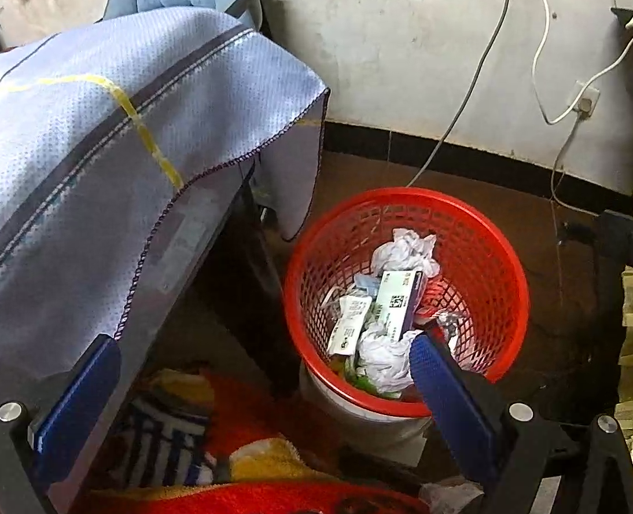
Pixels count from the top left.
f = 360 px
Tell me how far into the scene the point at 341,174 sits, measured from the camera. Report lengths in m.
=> The distance from the camera to the point at 341,174 is 1.124m.
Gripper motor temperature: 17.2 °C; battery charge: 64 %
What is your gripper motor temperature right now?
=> 17.2 °C
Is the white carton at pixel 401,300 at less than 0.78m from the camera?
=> yes
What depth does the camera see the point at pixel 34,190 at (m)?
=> In camera coordinates, the point at pixel 34,190 has a depth of 0.092m.
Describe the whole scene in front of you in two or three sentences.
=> A red plastic basket holding crumpled white material, a small box and other litter sits on top of a whitish container on a dark, shiny floor. To the left, a grey-blue cloth with a yellow stripe drapes over a table-like surface, and a colourful red, yellow and striped fabric lies below it. Cables hang along a pale wall in the background, and the dark gripper fingers with blue pads reach in from the bottom.
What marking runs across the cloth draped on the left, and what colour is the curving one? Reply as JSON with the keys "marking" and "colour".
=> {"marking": "curving stripe", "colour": "yellow"}
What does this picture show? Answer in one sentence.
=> It shows a gripper's view of a red basket of litter on a dark floor, beside a surface covered by a grey-blue cloth.
